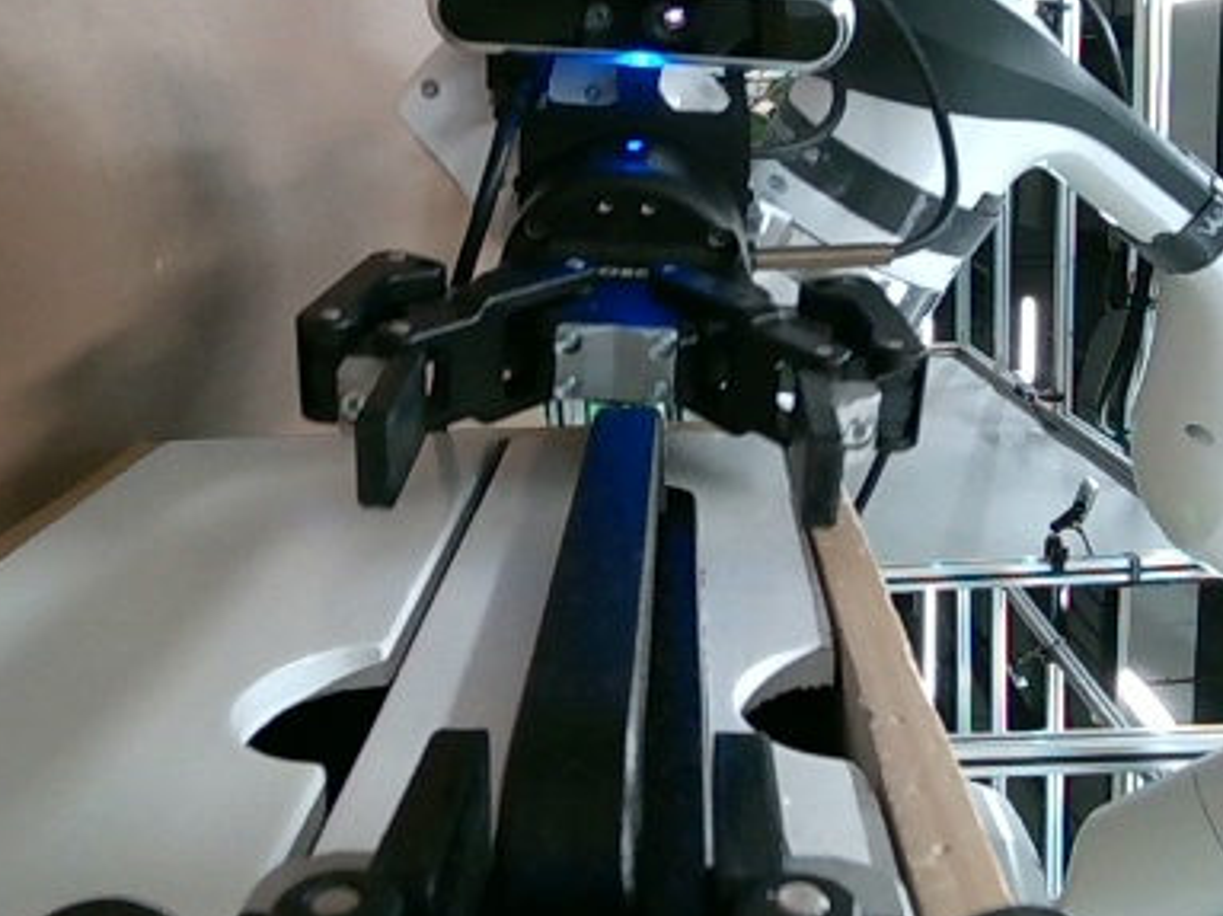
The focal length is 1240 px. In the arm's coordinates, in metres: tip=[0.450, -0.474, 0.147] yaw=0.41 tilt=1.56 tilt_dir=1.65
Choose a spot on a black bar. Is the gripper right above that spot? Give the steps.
Black bar: at (598, 668)
Going straight down, the gripper lands at: (596, 800)
Gap right in the picture ~ -0.019 m
Gap up in the picture ~ 0.004 m
Picture right, in the arm's axes = (cos(yaw), sin(yaw)) = (cos(0.41), sin(0.41)) = (0.917, 0.399)
Picture up, in the arm's axes = (-sin(yaw), cos(yaw)) = (-0.399, 0.917)
Move = gap right * picture right + gap up * picture up = -0.019 * (0.917, 0.399) + 0.004 * (-0.399, 0.917) = (-0.019, -0.004) m
Target = tip + move = (0.450, -0.474) + (-0.019, -0.004) = (0.431, -0.478) m
Length of the move = sqrt((-0.019)**2 + (-0.004)**2) = 0.019 m
Lined up (within 0.02 m)? 0.019 < 0.02, so yes
